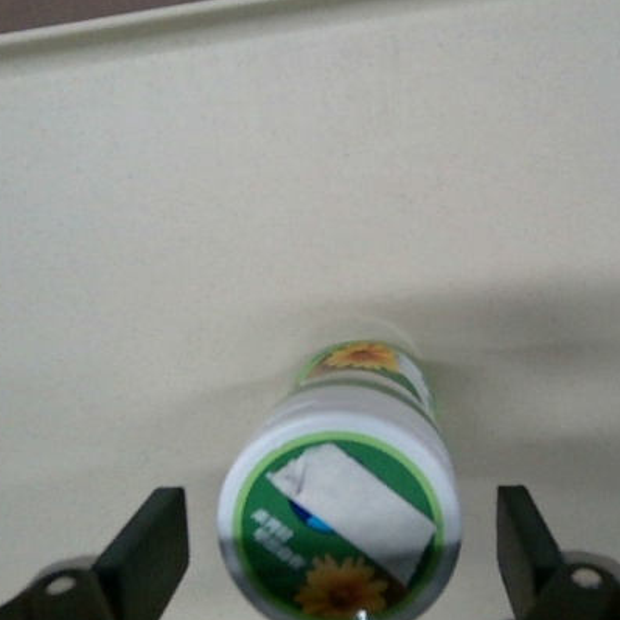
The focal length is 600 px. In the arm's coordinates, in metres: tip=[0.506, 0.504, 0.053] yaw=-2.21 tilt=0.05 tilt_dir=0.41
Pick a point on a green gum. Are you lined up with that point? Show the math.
Green gum: at (339, 533)
Going straight down, the gripper lands at: (344, 497)
Offset right in the image: about 0.002 m
Offset up in the image: about 0.003 m
Image right, in the arm's axes = (cos(yaw), sin(yaw)) = (cos(-2.21), sin(-2.21)) = (-0.597, -0.803)
Image up, in the arm's axes = (-sin(yaw), cos(yaw)) = (0.803, -0.597)
Move = offset right * image right + offset up * image up = 0.002 * (-0.597, -0.803) + 0.003 * (0.803, -0.597) = (0.001, -0.003) m
New position = tip + move = (0.506, 0.504) + (0.001, -0.003) = (0.507, 0.501) m
Length of the move = sqrt(0.001^2 + (-0.003)^2) = 0.003 m
Lined up (within 0.02 m)? 0.003 < 0.02, so yes
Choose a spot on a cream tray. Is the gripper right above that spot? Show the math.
Cream tray: at (345, 151)
Going straight down, the gripper lands at: (344, 497)
Offset right in the image: about -0.003 m
Offset up in the image: about 0.095 m
Image right, in the arm's axes = (cos(yaw), sin(yaw)) = (cos(-2.21), sin(-2.21)) = (-0.597, -0.803)
Image up, in the arm's axes = (-sin(yaw), cos(yaw)) = (0.803, -0.597)
Move = offset right * image right + offset up * image up = -0.003 * (-0.597, -0.803) + 0.095 * (0.803, -0.597) = (0.078, -0.054) m
New position = tip + move = (0.506, 0.504) + (0.078, -0.054) = (0.584, 0.450) m
Length of the move = sqrt(0.078^2 + (-0.054)^2) = 0.095 m
Lined up (within 0.02 m)? 0.095 >= 0.02, so no
